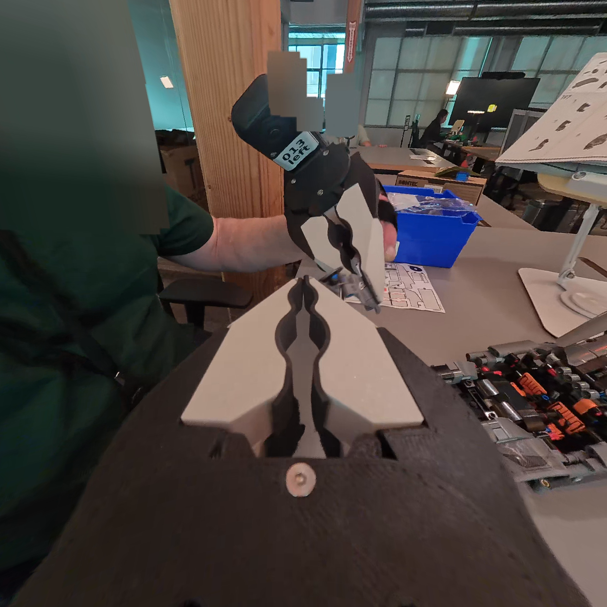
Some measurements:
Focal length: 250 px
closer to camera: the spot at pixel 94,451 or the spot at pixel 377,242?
spot at pixel 377,242

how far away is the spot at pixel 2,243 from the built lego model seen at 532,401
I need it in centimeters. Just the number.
47.7

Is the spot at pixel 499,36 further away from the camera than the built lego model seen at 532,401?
yes

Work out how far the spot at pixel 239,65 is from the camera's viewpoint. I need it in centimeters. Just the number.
51.7

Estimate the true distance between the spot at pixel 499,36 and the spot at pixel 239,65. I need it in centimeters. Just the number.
744.6

